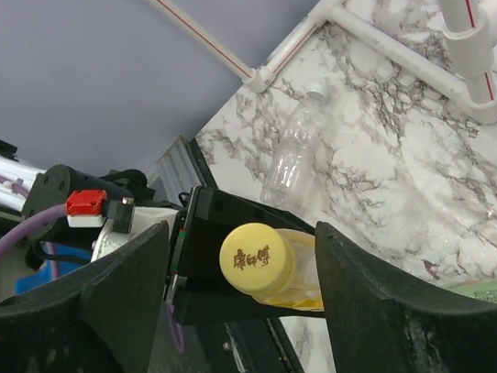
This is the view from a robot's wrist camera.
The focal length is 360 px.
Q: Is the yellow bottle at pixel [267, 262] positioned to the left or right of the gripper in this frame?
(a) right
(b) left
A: a
